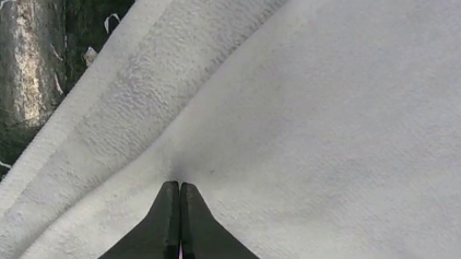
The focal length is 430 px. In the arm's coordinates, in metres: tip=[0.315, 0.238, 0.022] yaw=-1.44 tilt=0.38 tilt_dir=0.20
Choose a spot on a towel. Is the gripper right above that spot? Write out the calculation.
Towel: at (319, 62)
Where the gripper would land: (180, 178)
Gap right in the image ≈ 0.044 m
Gap up in the image ≈ 0.045 m
Image right, in the arm's axes = (cos(yaw), sin(yaw)) = (cos(-1.44), sin(-1.44)) = (0.130, -0.991)
Image up, in the arm's axes = (-sin(yaw), cos(yaw)) = (0.991, 0.130)
Move = gap right × image right + gap up × image up = 0.044 × (0.130, -0.991) + 0.045 × (0.991, 0.130) = (0.050, -0.038) m
Goal = tip + move = (0.315, 0.238) + (0.050, -0.038) = (0.365, 0.200) m
Length of the move = √(0.050² + (-0.038)²) = 0.063 m
Lined up (within 0.02 m)? 0.063 ≥ 0.02, so no
